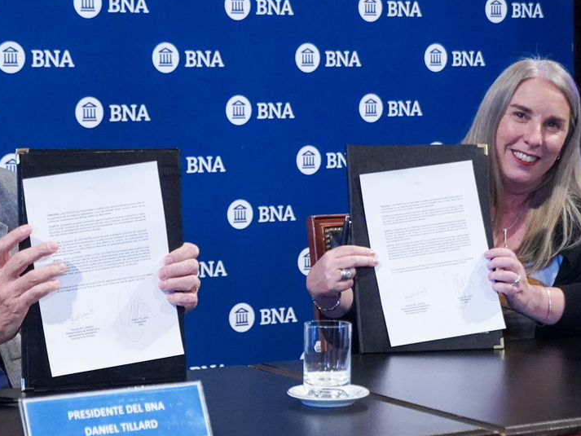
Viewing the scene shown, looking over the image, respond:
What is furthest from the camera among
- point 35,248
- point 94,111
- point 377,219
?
point 94,111

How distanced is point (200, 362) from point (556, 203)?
164cm

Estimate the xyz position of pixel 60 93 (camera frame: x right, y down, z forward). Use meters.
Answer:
(-0.79, -0.43, 3.37)

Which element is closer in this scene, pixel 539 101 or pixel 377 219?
pixel 377 219

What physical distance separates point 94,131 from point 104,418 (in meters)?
2.29

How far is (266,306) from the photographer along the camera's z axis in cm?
371

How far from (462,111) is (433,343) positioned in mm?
2208

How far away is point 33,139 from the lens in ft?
11.0

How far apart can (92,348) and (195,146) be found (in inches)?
81.6

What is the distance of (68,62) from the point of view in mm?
3368

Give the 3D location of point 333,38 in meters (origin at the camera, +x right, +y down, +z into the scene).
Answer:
(0.16, -0.67, 3.79)

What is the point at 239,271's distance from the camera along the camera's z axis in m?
3.66

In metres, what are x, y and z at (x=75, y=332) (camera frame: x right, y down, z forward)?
(-0.34, 0.18, 1.55)

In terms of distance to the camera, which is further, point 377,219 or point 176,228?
point 377,219

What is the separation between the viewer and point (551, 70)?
250 centimetres

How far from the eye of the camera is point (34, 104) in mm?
3336

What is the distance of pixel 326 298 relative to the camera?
2.05 meters

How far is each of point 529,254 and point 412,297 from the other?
0.52 metres

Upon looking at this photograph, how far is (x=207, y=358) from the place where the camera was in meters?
3.63

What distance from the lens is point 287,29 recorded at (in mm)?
3707

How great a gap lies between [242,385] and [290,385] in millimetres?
85

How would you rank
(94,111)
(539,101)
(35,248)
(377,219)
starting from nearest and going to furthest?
1. (35,248)
2. (377,219)
3. (539,101)
4. (94,111)

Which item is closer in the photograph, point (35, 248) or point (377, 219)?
point (35, 248)
